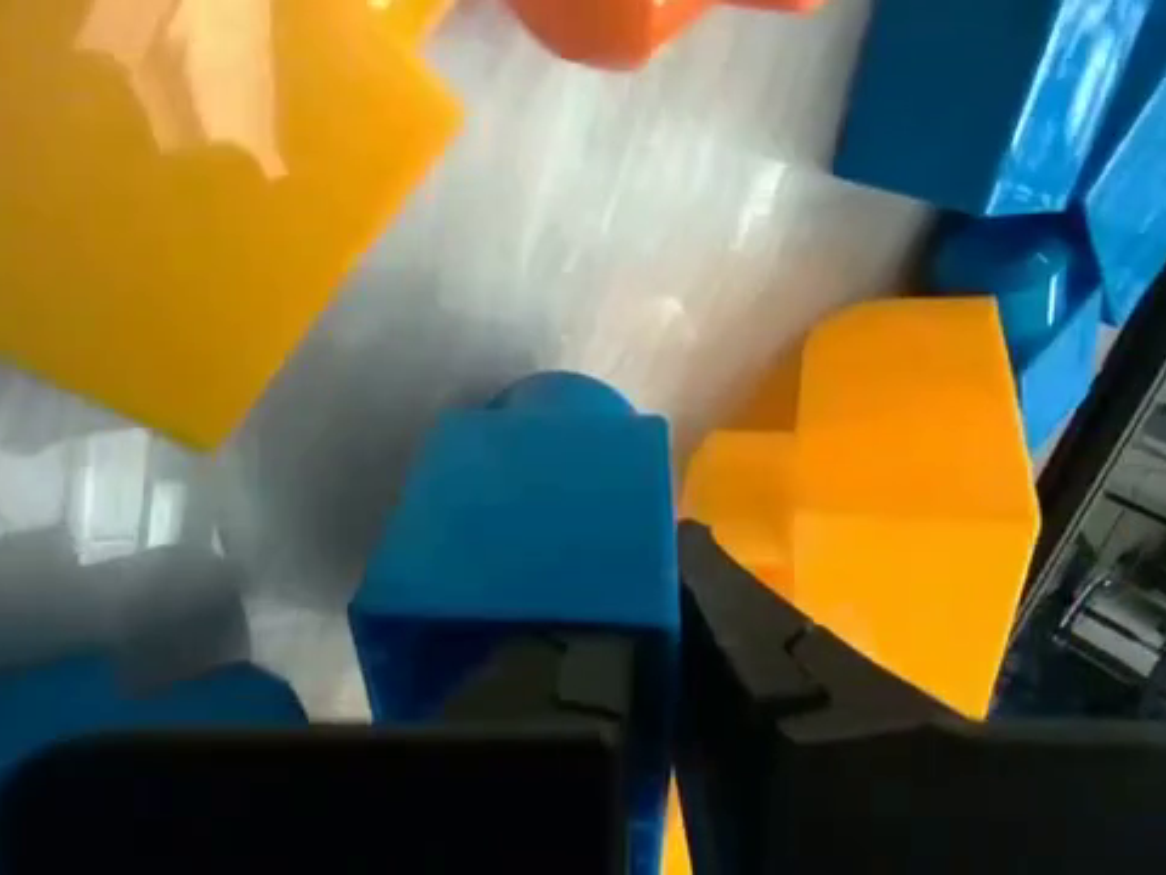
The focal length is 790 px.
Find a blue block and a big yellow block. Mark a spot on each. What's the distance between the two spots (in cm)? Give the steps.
Blue block: pixel (985, 81), depth ≈ 13.1 cm
Big yellow block: pixel (861, 489), depth ≈ 14.4 cm
Offset across the image ≈ 7.1 cm
Depth offset = 14.4 − 13.1 = 1.3 cm
Straight-line distance = √(offset across the image² + depth offset²) = √(7.1² + 1.3²) = 7.2 cm
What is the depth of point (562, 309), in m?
0.124
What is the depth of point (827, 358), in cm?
16.6
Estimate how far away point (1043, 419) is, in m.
0.195
